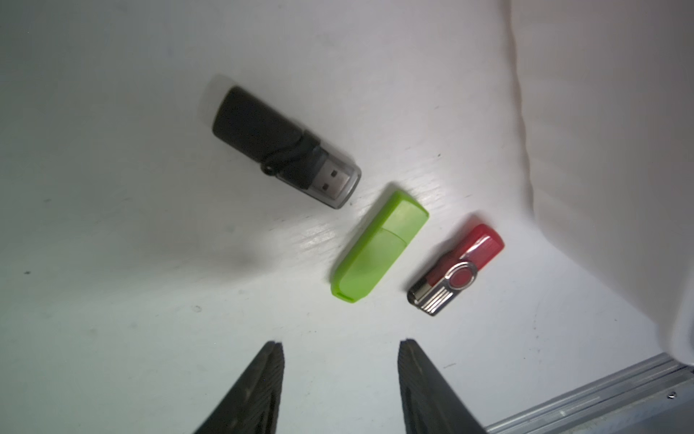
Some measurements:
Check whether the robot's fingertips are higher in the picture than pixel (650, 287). No.
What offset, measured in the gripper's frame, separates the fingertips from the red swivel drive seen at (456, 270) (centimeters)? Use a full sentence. Seen from the gripper's frame, the fingertips reach the red swivel drive seen at (456, 270) by moving 5.7 cm to the right, 0.8 cm up and 3.6 cm forward.
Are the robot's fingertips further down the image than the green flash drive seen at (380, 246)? Yes.
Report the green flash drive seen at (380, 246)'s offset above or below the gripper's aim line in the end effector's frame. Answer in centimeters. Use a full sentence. The TCP, moving up or down in the gripper frame to center on the green flash drive seen at (380, 246), needs to go 2.6 cm up.
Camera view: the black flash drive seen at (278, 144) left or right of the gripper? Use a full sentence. In the photo, the black flash drive seen at (278, 144) is found to the left of the gripper.
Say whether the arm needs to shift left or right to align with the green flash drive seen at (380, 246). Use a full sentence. The green flash drive seen at (380, 246) lies to the gripper's right.
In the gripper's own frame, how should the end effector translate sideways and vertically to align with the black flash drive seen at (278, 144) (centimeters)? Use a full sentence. To center the black flash drive seen at (278, 144) on the tool axis, the gripper moves 2.4 cm to the left and 7.0 cm up.
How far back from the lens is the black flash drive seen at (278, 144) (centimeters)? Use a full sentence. From the lens, the black flash drive seen at (278, 144) is about 8.6 cm away.
